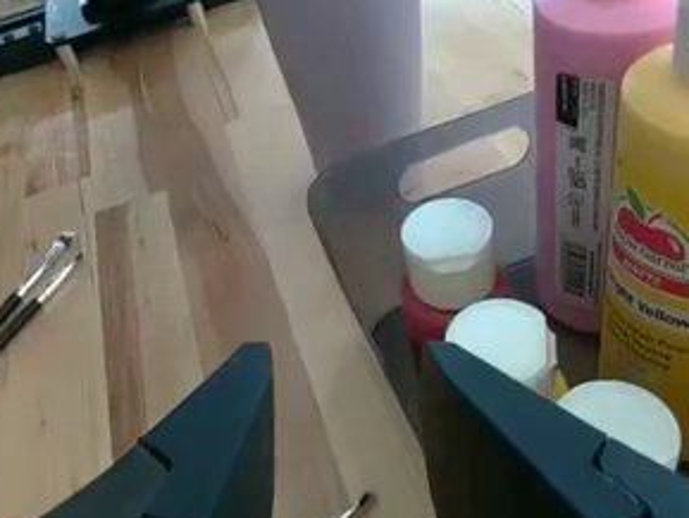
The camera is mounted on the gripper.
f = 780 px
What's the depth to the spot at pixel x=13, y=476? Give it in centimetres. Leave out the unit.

31.7

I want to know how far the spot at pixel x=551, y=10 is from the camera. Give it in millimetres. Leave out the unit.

236

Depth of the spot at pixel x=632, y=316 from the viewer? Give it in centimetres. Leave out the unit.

23.7

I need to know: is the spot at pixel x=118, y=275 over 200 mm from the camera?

yes

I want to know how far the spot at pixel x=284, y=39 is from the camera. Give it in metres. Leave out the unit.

0.343

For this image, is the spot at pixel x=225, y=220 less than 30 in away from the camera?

yes

